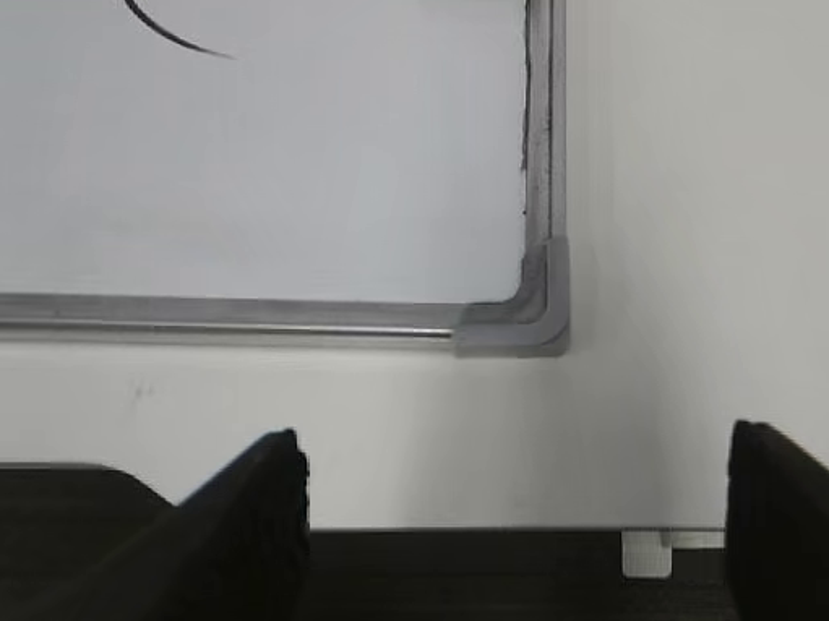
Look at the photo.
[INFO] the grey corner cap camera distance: 31.9 cm
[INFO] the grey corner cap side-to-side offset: right: 0.9 cm
